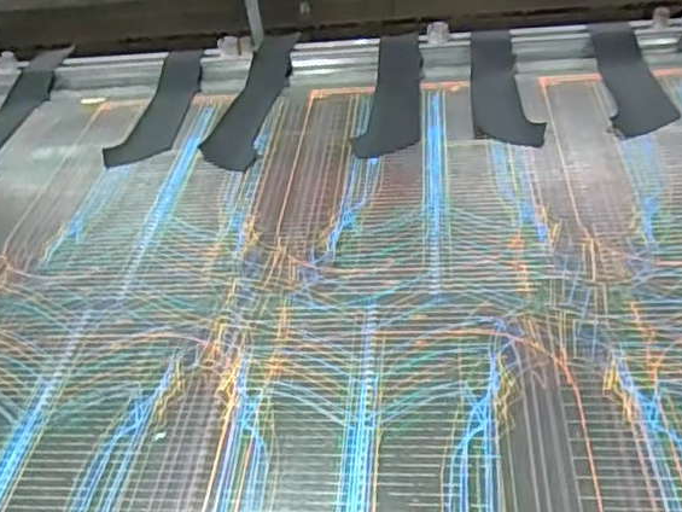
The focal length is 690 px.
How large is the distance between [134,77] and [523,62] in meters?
0.655

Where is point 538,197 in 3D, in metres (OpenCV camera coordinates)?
(0.252, -0.075, 0.878)

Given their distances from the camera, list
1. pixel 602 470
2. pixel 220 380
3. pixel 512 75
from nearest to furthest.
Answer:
pixel 602 470 < pixel 220 380 < pixel 512 75

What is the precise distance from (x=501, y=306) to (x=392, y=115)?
1.349ft

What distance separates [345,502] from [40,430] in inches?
12.46

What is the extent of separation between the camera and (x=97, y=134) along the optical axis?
107.7 centimetres

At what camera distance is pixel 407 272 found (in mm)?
805

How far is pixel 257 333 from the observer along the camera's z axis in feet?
2.485

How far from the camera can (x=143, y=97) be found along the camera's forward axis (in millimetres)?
1157

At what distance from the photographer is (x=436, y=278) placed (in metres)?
0.793

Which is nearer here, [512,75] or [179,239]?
[179,239]

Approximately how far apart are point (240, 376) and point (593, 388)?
13.76 inches

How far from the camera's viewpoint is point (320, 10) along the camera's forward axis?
2.654m

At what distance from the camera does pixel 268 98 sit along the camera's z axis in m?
1.125

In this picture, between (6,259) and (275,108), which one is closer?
(6,259)

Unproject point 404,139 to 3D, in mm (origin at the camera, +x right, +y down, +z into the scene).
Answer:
(93, -169, 1006)

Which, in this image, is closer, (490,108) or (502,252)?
(502,252)

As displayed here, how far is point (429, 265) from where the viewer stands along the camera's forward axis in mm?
809

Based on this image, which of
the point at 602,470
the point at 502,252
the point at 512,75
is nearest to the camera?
the point at 602,470

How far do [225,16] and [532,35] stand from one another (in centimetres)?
160.3

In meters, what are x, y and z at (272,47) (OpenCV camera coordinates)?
(-0.118, -0.359, 1.194)

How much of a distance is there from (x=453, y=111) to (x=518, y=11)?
1.724 meters

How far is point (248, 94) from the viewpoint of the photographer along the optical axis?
1.145m
